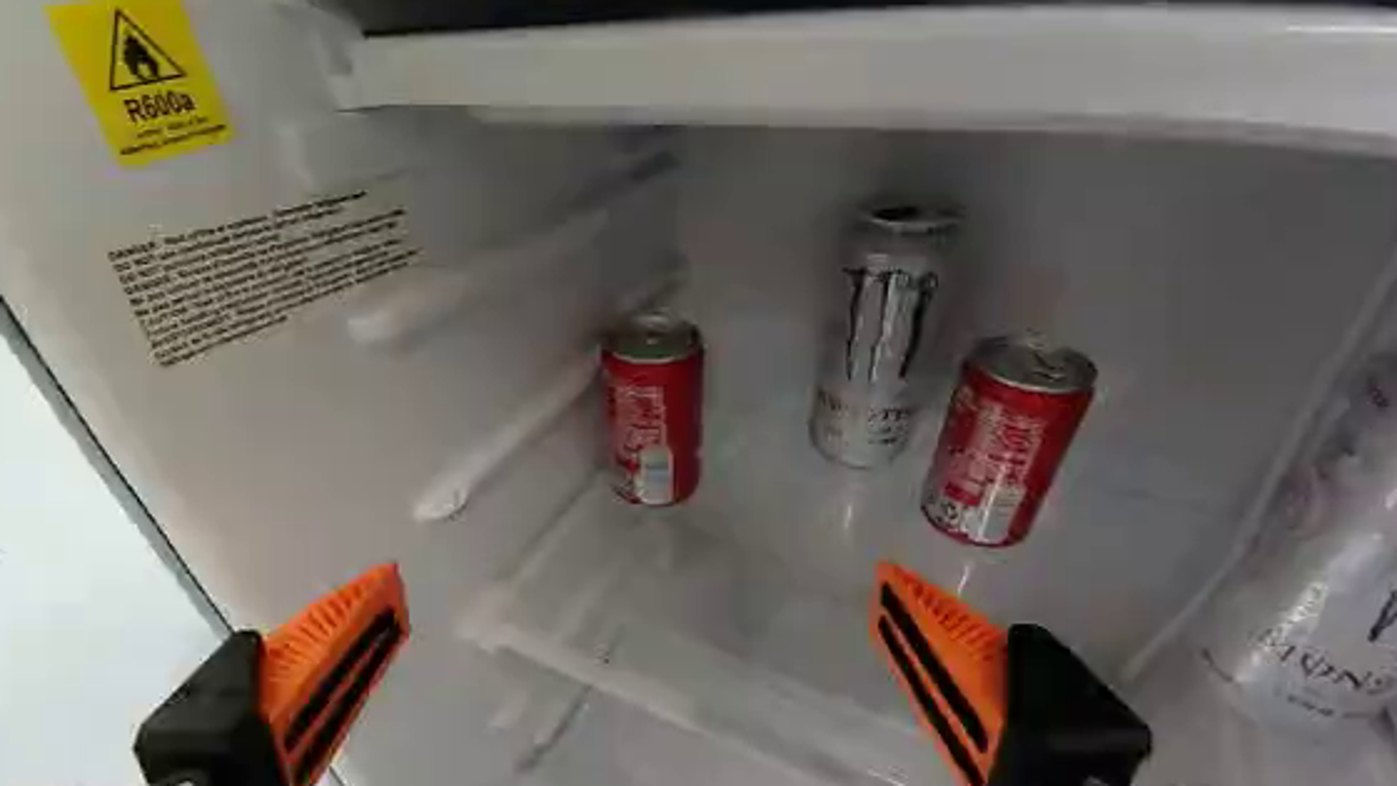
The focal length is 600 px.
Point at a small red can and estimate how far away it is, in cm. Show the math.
Pixel: (657, 410)
Edges: (652, 315), (652, 505)
Size in pixels = 505 - 315 = 190 px
Actual size ≈ 11.1 cm
Distance from the camera = focal length * actual size / size in pixels = 600 * 11.1 / 190 = 35.1 cm
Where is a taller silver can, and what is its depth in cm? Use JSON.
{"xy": [881, 340], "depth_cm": 33.0}
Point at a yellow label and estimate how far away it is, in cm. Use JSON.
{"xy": [145, 73], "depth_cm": 13.6}
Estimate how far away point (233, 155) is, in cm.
15.7
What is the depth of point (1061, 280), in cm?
33.6
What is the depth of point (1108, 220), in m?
0.31
